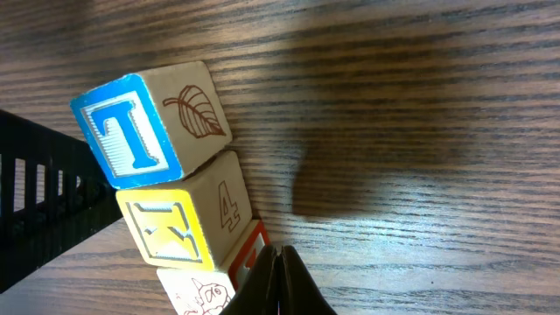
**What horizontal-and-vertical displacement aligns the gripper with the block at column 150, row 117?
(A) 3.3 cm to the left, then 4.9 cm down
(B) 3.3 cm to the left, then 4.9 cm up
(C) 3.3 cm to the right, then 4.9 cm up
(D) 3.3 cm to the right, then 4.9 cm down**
B

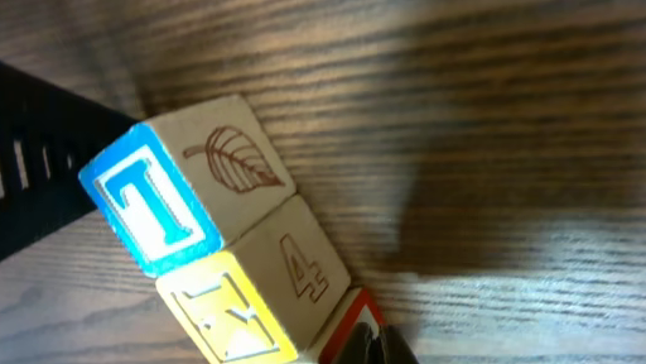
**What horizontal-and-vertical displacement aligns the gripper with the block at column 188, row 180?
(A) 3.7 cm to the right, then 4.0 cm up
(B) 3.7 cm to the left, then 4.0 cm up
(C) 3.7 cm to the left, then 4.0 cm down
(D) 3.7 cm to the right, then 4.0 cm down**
B

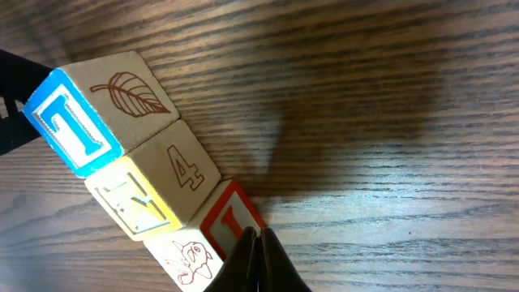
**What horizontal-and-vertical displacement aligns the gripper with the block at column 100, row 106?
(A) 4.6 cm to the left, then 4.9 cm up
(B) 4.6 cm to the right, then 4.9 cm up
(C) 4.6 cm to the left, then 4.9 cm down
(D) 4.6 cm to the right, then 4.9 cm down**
A

